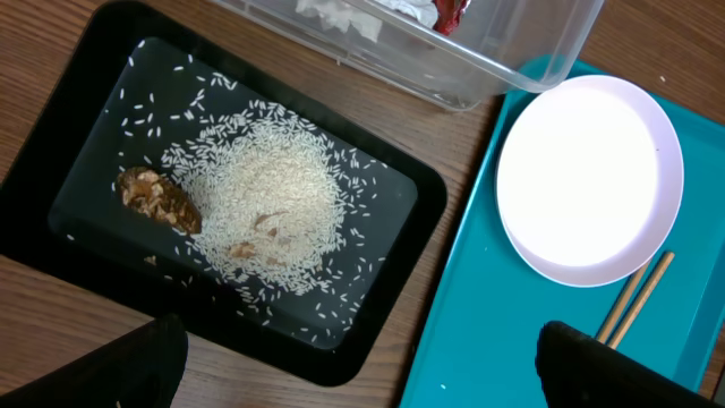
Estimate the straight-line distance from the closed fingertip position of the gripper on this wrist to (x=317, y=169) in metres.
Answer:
0.215

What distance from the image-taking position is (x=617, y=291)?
14.14 inches

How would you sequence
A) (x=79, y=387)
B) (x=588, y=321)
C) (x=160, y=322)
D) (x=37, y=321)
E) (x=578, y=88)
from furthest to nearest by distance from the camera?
(x=588, y=321) → (x=578, y=88) → (x=37, y=321) → (x=160, y=322) → (x=79, y=387)

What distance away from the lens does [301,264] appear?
0.302 meters

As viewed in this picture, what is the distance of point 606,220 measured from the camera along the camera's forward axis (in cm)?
34.7

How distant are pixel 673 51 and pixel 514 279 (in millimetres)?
269

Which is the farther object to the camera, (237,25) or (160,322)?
(237,25)

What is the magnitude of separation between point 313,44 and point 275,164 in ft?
0.325

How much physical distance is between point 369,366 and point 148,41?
1.035 ft

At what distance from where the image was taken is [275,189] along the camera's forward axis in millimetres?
291

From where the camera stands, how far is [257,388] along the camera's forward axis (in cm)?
30.7

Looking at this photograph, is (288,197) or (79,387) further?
(288,197)

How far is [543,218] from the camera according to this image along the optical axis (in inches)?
13.18

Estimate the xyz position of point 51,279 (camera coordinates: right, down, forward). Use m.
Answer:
(-0.234, 0.056, 0.273)

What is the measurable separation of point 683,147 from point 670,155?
1.56 inches

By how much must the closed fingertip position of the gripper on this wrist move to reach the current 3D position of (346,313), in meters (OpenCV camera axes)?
(-0.014, 0.059, 0.220)

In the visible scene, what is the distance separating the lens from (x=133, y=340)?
0.075 meters

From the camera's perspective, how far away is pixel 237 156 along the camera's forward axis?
28.6cm

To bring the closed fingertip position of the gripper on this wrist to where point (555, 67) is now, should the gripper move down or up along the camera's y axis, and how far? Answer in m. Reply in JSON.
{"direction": "up", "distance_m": 0.117}

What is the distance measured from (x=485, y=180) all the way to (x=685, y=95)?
0.229 metres

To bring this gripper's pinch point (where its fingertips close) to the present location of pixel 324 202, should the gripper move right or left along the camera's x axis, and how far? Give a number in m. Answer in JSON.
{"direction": "left", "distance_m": 0.031}

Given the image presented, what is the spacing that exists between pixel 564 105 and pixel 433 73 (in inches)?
5.12

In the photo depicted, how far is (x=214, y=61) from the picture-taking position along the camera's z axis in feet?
0.896

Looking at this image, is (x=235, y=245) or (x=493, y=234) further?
(x=493, y=234)

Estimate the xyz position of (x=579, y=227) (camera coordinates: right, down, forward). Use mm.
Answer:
(202, 21, 343)

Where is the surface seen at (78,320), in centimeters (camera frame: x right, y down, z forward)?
(-21.8, 8.8, 27.9)

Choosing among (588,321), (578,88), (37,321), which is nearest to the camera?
(37,321)
